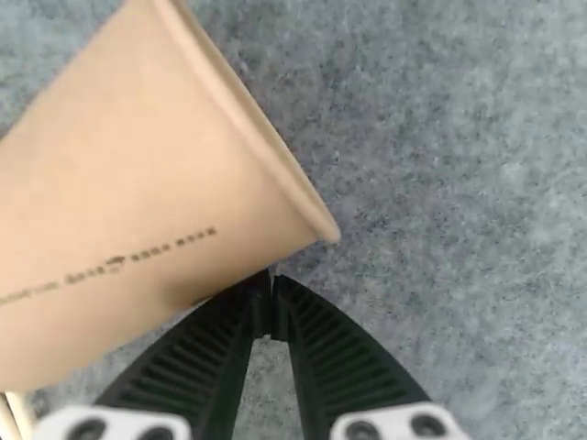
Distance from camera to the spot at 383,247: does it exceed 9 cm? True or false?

true

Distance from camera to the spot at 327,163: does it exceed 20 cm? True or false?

false

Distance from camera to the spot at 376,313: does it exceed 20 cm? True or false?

false

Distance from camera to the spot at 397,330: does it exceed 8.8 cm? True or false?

true

